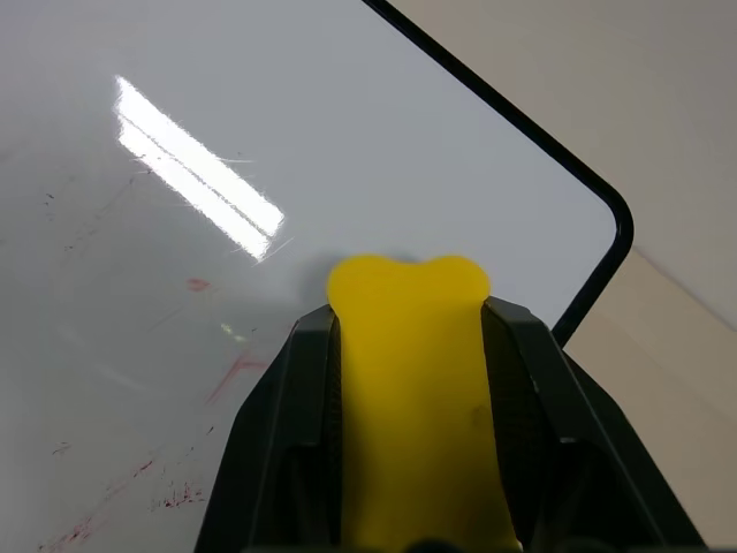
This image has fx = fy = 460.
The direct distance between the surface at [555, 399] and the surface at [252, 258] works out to 79 millimetres.
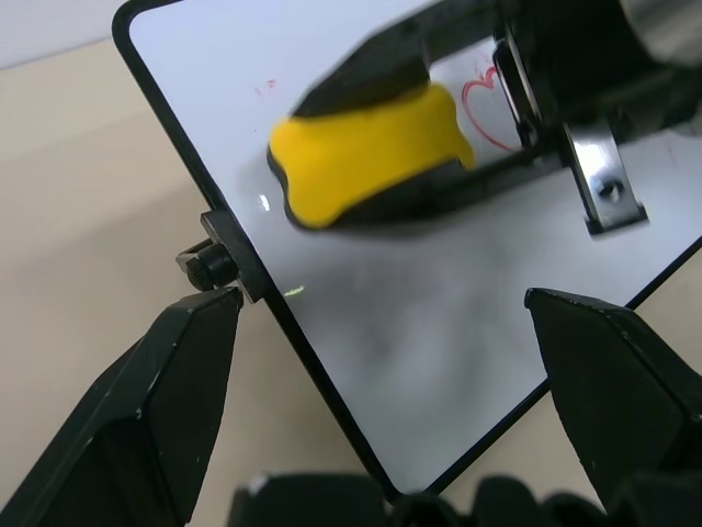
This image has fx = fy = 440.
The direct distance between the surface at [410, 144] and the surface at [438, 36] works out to 31 millimetres.
